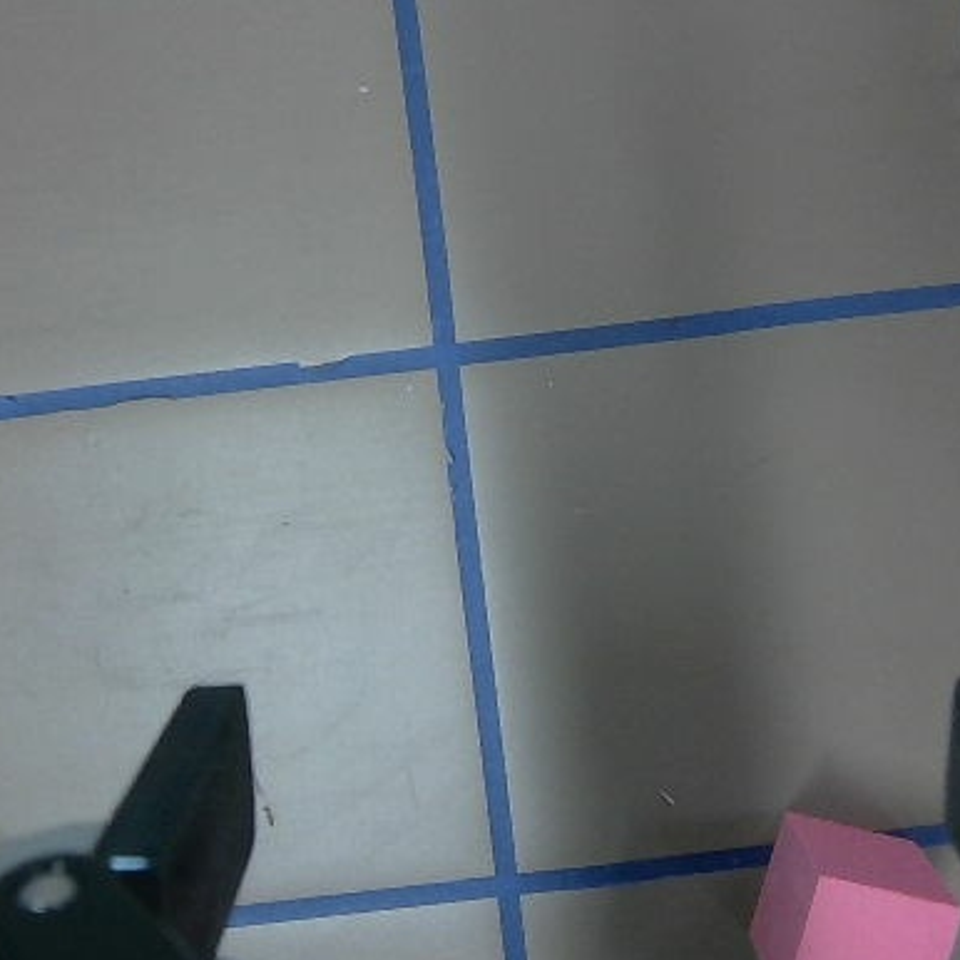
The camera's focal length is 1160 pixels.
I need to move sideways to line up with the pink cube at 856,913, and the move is 0.12 meters to the right.
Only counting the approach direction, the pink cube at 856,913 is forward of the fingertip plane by 0.26 meters.
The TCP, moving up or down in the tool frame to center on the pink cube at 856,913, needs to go 0.21 meters down.
